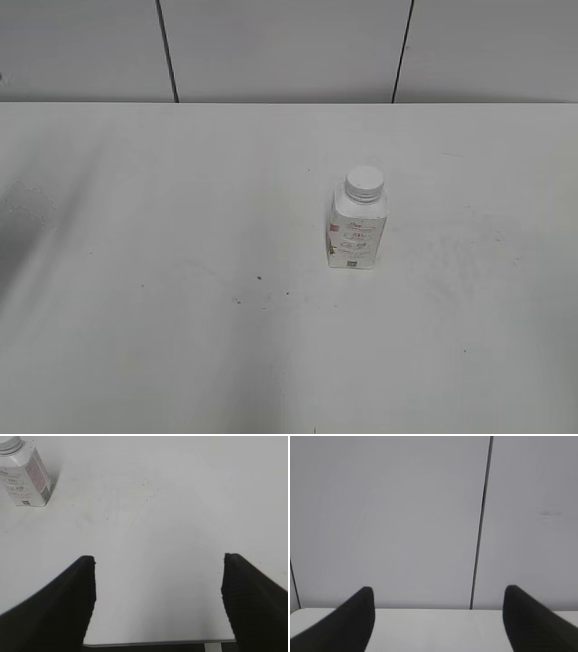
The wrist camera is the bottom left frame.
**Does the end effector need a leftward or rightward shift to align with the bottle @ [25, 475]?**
Left

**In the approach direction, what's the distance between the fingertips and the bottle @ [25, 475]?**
Approximately 0.289 m

